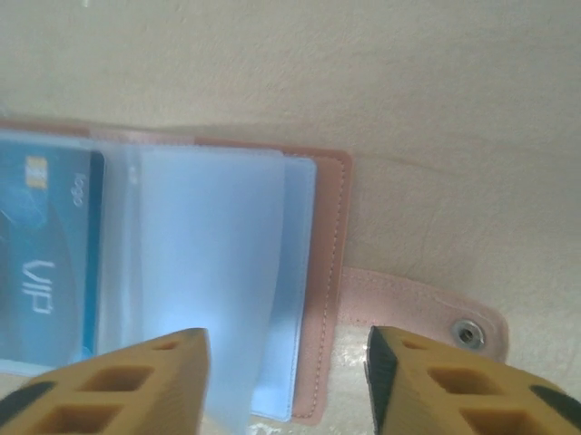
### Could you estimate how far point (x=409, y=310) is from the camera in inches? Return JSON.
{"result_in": 5.2}

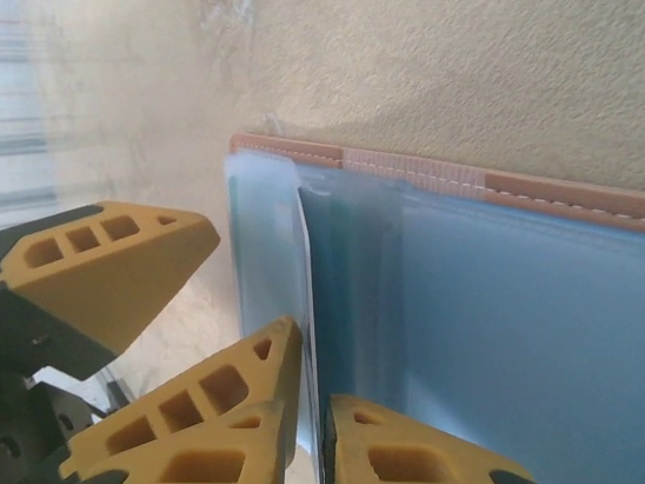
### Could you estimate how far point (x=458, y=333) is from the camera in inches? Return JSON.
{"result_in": 3.9}

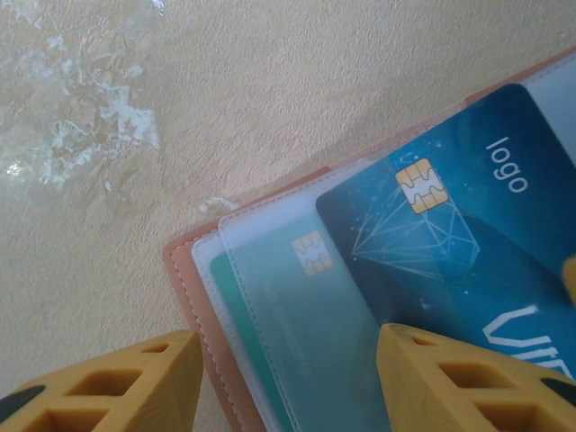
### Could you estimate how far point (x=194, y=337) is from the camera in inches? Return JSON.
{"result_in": 3.5}

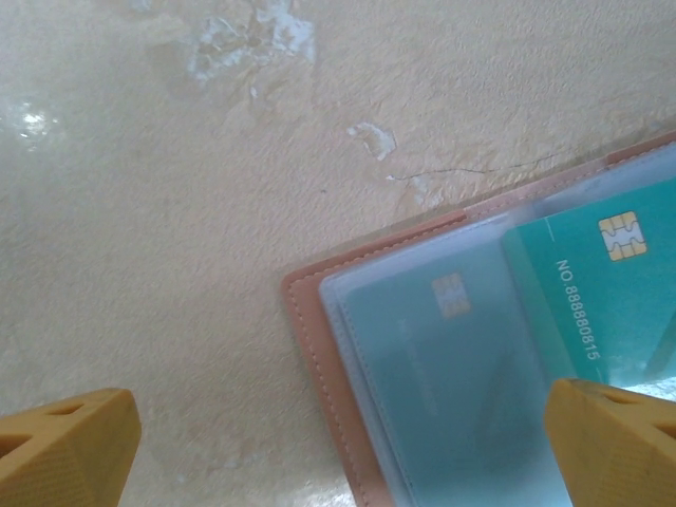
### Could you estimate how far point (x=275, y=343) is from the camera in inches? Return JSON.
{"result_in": 4.9}

